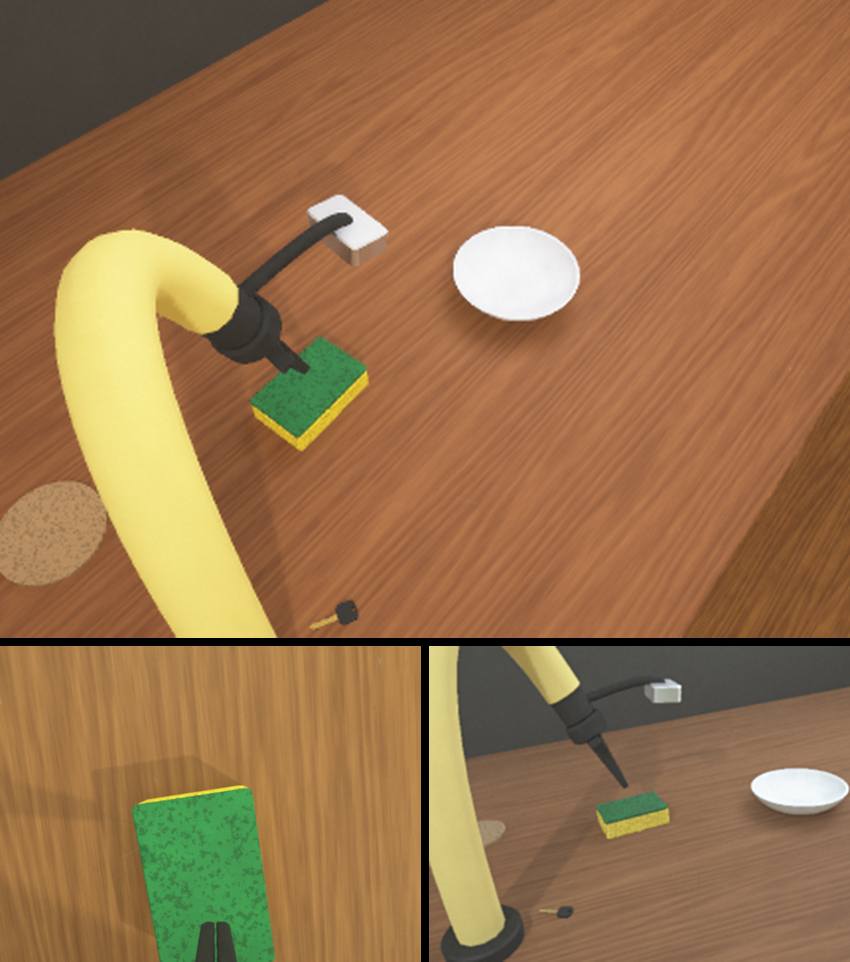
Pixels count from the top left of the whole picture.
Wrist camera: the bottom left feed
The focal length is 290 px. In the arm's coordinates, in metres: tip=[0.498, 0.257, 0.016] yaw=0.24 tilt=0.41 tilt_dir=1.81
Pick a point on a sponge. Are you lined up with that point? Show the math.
Sponge: at (204, 872)
Where the gripper would land: (214, 893)
Error right in the picture ~ -0.006 m
Error up in the picture ~ 0.014 m
Picture right, in the arm's axes = (cos(yaw), sin(yaw)) = (cos(0.24), sin(0.24)) = (0.971, 0.238)
Picture up, in the arm's axes = (-sin(yaw), cos(yaw)) = (-0.238, 0.971)
Move = error right * picture right + error up * picture up = -0.006 * (0.971, 0.238) + 0.014 * (-0.238, 0.971) = (-0.009, 0.012) m
New position = tip + move = (0.498, 0.257) + (-0.009, 0.012) = (0.489, 0.269) m
Length of the move = sqrt((-0.009)**2 + 0.012**2) = 0.015 m
Lined up (within 0.02 m)? 0.015 < 0.02, so yes
